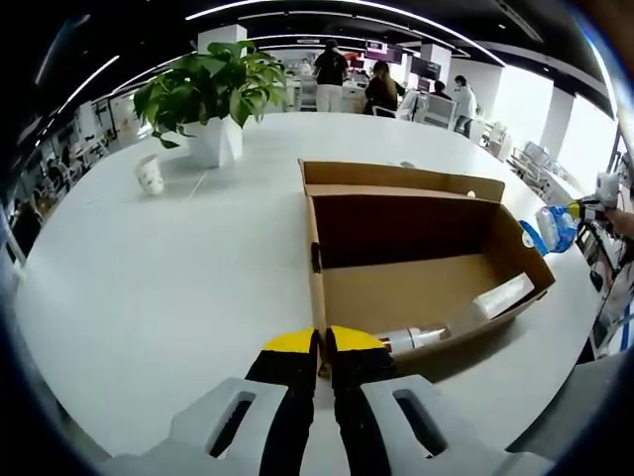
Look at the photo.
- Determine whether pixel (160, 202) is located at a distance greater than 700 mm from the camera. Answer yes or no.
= No.
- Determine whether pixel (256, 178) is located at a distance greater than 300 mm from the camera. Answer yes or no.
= Yes.
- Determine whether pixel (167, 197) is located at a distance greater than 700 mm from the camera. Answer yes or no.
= No.
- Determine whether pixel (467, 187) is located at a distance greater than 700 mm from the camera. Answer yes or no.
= No.
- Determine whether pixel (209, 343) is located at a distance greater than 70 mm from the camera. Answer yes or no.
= Yes.
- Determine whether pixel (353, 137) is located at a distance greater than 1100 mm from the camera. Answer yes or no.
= No.
